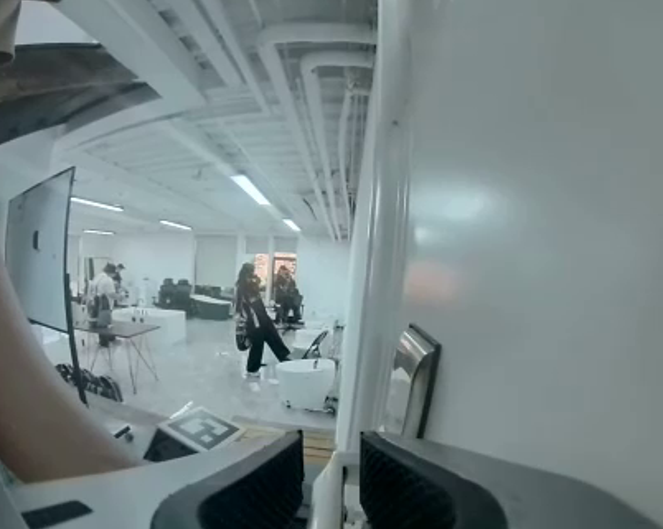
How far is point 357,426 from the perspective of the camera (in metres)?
0.329

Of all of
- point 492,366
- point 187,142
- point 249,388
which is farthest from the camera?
point 249,388

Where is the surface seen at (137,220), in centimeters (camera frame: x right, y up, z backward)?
(-316.5, 84.8, -353.6)

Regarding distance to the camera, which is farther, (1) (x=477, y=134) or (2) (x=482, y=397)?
(1) (x=477, y=134)

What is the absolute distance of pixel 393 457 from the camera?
0.231 ft

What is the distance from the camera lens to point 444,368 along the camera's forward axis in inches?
5.26

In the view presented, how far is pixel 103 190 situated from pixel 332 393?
14.809 ft

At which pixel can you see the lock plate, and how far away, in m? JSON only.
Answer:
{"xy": [411, 378], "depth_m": 0.164}

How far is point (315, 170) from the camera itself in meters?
2.574

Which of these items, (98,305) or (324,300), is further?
(324,300)

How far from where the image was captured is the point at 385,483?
0.071m

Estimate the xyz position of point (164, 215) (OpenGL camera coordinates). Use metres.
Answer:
(-2.683, 0.885, -3.624)

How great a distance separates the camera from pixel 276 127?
2271 millimetres

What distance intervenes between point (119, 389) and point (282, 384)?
1746 millimetres

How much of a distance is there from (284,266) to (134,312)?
284.3 centimetres

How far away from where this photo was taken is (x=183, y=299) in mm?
4035

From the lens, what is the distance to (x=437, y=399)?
13.2 cm

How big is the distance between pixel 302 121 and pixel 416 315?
73.68 inches
